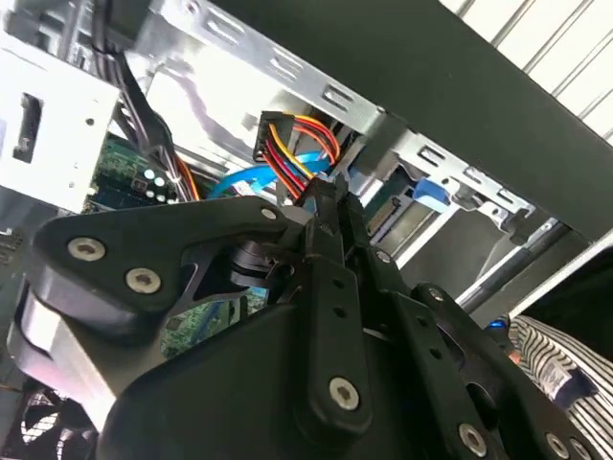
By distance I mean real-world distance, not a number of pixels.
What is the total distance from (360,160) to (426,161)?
2.8 centimetres

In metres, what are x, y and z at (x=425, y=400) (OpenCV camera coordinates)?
(0.023, 0.033, 0.072)

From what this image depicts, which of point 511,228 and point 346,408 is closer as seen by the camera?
point 346,408

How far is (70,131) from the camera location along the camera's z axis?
14.0 centimetres

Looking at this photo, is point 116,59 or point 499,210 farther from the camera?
point 499,210

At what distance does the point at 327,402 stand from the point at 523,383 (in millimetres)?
61

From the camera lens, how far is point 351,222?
0.14m

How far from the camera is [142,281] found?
0.07 meters

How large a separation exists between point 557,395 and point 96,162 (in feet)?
2.65

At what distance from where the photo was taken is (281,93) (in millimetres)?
300

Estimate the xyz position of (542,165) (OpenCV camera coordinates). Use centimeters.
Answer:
(9.8, -2.6, 15.6)

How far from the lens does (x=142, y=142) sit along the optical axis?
193mm

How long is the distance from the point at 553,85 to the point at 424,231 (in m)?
0.23

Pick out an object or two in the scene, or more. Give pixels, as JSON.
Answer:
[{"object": "multicoloured power connector", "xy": [273, 132]}]

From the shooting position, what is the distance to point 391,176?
188 millimetres

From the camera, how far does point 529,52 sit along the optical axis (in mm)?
302

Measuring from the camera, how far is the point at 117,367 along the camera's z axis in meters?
0.06

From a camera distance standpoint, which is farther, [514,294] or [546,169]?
[514,294]
